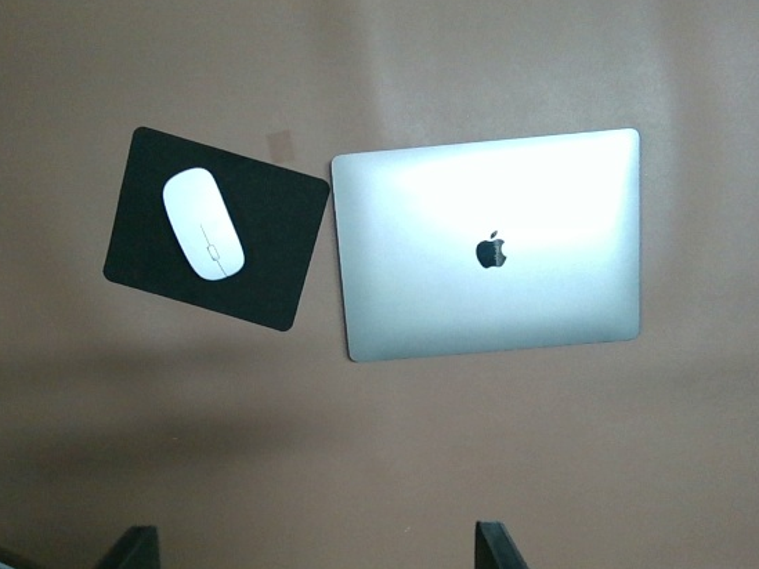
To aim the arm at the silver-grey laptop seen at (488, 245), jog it 0.146m to the right and 0.118m up.
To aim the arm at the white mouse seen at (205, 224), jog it 0.137m to the left and 0.137m up.
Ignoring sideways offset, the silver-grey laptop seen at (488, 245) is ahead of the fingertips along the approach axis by 0.389m.
